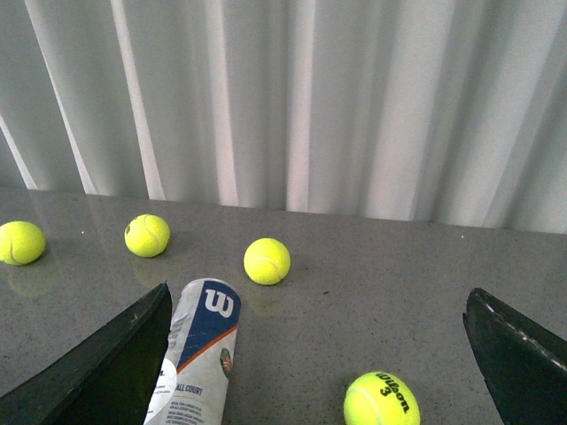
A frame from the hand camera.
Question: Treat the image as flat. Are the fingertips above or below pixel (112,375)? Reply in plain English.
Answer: The fingertips appear above pixel (112,375) in the image.

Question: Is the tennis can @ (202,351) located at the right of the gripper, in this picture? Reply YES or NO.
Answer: NO

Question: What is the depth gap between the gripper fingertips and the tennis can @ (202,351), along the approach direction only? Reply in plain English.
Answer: Measured along the approach axis, the fingertips are short of the tennis can @ (202,351) by 15.2 cm.

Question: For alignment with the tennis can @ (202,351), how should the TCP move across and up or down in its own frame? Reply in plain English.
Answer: Aligning the claw with the tennis can @ (202,351) in gripper coordinates takes 8.7 cm to the left and 21.2 cm down.

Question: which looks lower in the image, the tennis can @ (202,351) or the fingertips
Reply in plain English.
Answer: In the image, the tennis can @ (202,351) appears lower than the fingertips.

